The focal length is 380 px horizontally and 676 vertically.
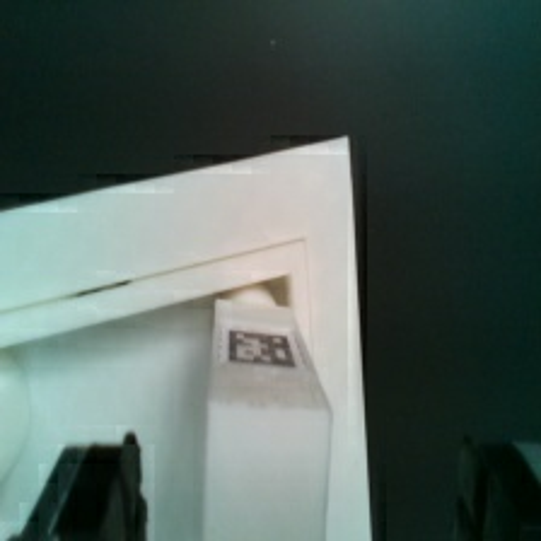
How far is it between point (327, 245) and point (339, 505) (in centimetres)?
6.2

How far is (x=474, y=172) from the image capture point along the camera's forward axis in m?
0.187

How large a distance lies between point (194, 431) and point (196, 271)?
0.054m

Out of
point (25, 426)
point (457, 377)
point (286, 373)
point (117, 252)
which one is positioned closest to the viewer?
point (286, 373)

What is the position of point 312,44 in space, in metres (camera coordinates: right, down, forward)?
(0.017, -0.056, 0.172)

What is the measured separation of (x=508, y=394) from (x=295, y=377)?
5.92 inches

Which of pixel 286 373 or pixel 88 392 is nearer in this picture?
pixel 286 373

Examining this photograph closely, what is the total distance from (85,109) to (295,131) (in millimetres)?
91

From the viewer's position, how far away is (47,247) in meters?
0.139

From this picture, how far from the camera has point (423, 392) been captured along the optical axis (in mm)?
193

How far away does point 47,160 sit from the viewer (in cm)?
16.3

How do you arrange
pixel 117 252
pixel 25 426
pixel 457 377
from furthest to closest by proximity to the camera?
pixel 457 377, pixel 25 426, pixel 117 252

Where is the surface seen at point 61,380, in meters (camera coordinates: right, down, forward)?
(-0.094, 0.028, 0.169)

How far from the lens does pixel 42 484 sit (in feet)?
0.566

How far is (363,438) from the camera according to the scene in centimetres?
15.8

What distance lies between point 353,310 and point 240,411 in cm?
7.7

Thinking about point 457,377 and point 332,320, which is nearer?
point 332,320

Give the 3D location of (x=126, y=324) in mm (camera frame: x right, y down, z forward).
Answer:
(-66, 15, 171)

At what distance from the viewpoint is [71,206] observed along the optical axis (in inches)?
5.46

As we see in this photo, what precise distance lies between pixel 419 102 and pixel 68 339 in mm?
170

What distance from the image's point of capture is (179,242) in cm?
14.4

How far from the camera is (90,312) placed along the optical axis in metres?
0.141
